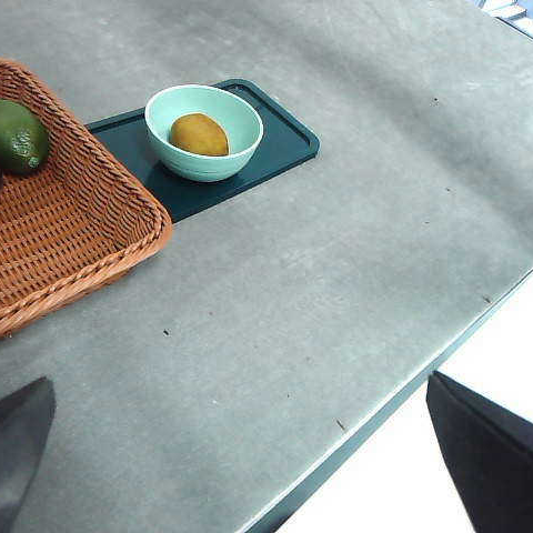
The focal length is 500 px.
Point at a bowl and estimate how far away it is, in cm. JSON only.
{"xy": [203, 167], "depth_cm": 50.3}
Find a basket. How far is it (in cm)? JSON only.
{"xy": [12, 238], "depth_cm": 44.1}
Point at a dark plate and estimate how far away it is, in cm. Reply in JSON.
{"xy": [279, 139], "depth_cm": 61.1}
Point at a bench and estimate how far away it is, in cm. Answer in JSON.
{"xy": [323, 278], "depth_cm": 48.8}
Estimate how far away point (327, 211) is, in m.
0.549
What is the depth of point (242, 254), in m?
0.489
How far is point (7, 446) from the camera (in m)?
0.101
